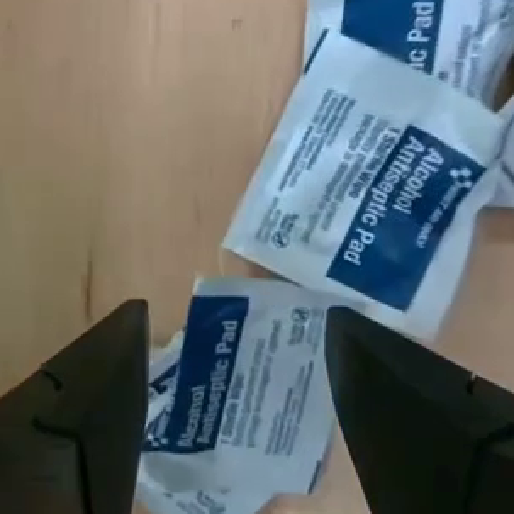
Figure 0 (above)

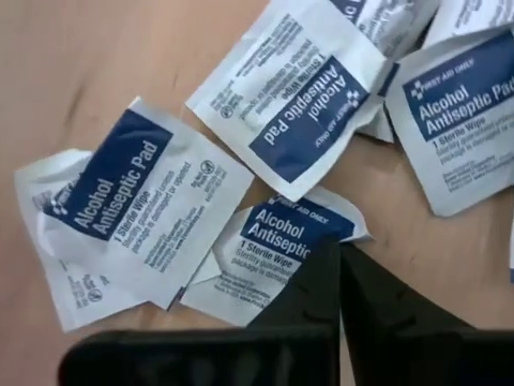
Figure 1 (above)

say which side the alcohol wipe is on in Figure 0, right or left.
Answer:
right
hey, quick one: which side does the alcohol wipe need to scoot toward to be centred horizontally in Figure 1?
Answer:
right
